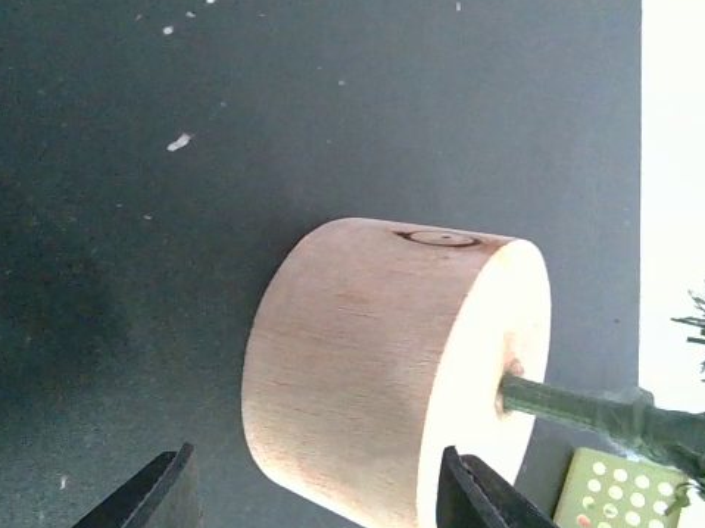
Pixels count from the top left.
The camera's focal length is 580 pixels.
To fit around the wooden disc, the fingers should spread 6 cm.
The photo places the wooden disc at a depth of 12 cm.
